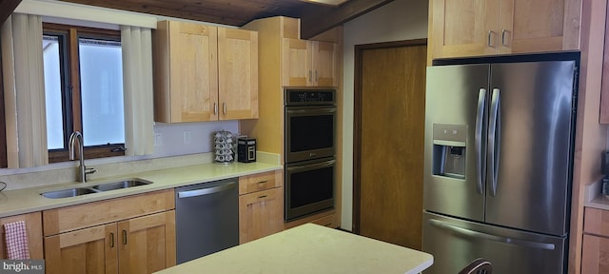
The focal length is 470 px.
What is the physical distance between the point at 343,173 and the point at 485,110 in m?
2.12

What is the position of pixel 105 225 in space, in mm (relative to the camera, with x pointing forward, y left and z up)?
(2814, 1198, -535)

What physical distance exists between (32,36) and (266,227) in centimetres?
216

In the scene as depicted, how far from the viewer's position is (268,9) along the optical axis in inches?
156

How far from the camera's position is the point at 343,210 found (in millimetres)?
4734

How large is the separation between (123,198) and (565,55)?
8.89 feet

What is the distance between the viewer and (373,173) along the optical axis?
4.49 m

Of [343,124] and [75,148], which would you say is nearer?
[75,148]

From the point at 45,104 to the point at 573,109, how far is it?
3144 millimetres

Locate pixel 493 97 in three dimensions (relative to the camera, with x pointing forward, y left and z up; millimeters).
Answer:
(2709, -1092, 228)

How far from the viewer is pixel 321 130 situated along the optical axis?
14.2ft

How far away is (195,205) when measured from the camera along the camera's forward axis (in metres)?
3.30

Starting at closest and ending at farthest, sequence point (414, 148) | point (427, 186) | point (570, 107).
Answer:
point (570, 107)
point (427, 186)
point (414, 148)

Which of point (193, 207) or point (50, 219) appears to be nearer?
point (50, 219)

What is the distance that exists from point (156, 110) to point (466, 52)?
2274 millimetres

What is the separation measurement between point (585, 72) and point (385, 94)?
196cm

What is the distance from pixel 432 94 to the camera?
9.84 feet

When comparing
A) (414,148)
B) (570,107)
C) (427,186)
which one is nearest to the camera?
(570,107)

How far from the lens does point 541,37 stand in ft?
8.50

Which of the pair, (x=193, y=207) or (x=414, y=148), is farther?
(x=414, y=148)

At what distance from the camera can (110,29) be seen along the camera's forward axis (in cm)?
335

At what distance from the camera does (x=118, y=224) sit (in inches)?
113

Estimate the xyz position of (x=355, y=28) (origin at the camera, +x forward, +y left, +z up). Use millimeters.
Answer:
(4473, -486, 1040)
